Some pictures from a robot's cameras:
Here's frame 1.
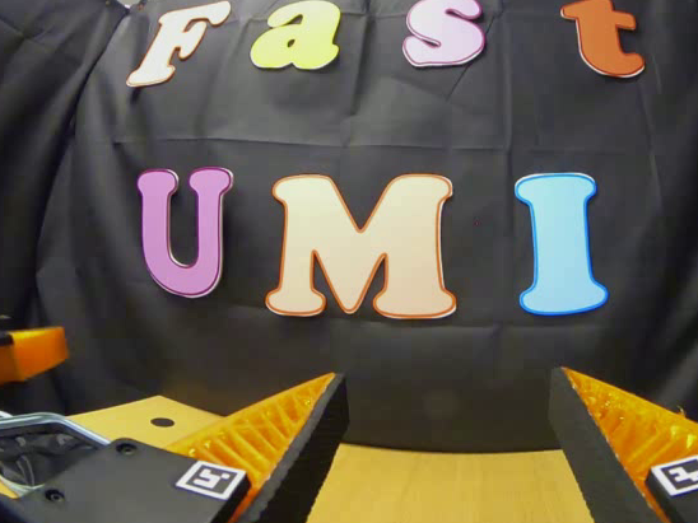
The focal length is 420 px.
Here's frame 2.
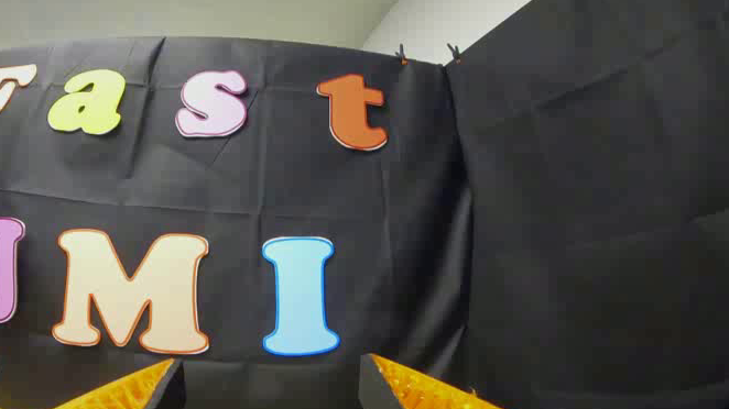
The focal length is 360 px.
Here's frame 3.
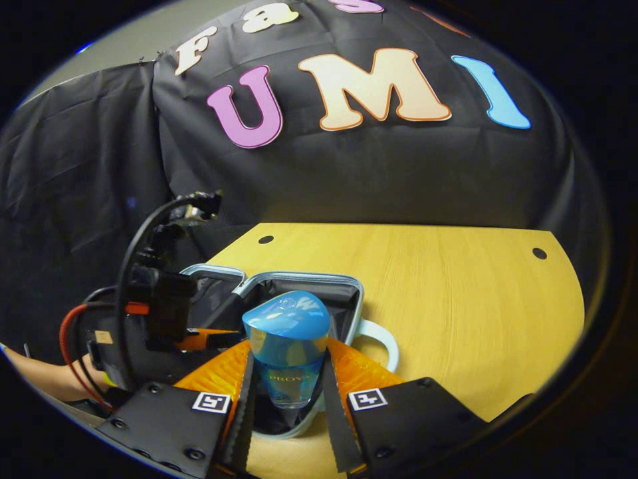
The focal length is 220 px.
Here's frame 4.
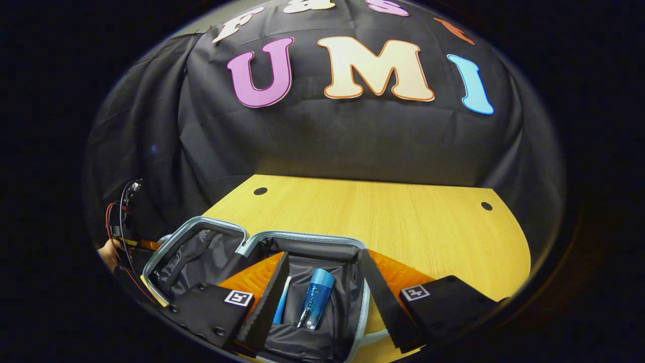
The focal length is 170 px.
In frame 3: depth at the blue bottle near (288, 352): 9.0 cm
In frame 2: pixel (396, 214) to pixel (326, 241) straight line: 21.7 cm
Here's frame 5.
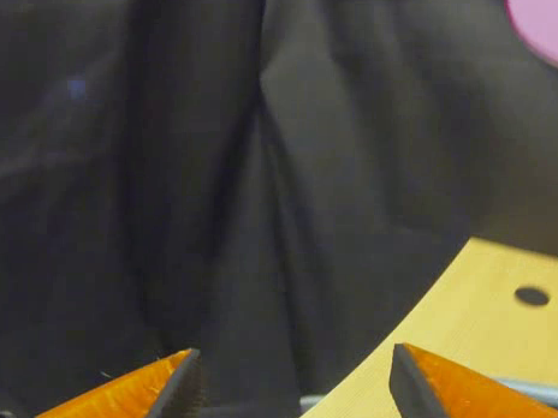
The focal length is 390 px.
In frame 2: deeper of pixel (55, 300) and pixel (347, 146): pixel (347, 146)
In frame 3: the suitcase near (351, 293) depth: 34.0 cm
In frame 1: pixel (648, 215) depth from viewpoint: 65.8 cm
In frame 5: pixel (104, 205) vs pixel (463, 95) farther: pixel (104, 205)
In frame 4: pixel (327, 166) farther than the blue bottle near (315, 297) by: 43.0 cm
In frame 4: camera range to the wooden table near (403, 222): 39.8 cm
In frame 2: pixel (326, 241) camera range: 83.2 cm
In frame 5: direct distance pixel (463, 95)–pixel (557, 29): 12.5 cm
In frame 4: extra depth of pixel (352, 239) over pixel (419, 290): 20.6 cm
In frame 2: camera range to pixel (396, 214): 93.6 cm
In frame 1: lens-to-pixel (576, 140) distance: 70.5 cm
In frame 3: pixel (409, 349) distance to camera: 28.0 cm
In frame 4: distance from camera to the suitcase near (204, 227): 34.8 cm
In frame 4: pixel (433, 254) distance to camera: 28.2 cm
